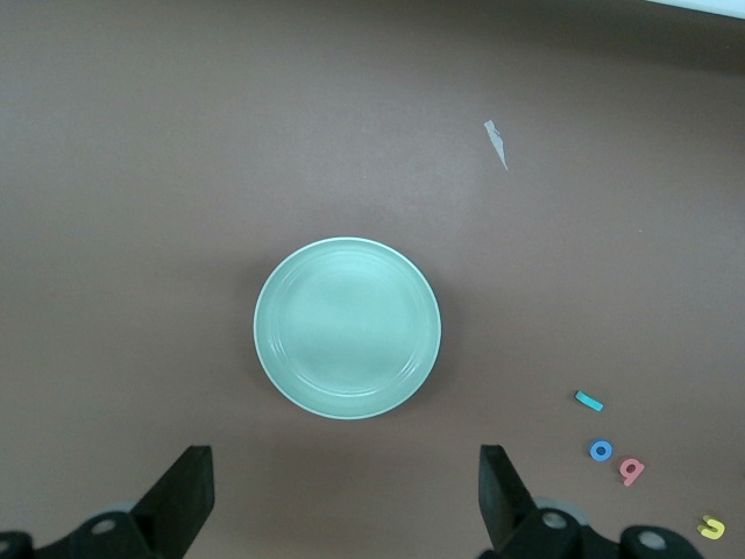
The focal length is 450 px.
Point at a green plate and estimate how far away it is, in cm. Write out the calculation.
Position in the image: (347, 315)
Edges: (254, 328), (440, 328)
Apparent size = 440 − 254 = 186 px
True size ≈ 19.8 cm
Distance from the camera = focal length × true size / apparent size = 450 × 19.8 / 186 = 47.9 cm
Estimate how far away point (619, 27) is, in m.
0.457
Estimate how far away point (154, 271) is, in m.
0.496
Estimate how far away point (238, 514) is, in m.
0.539
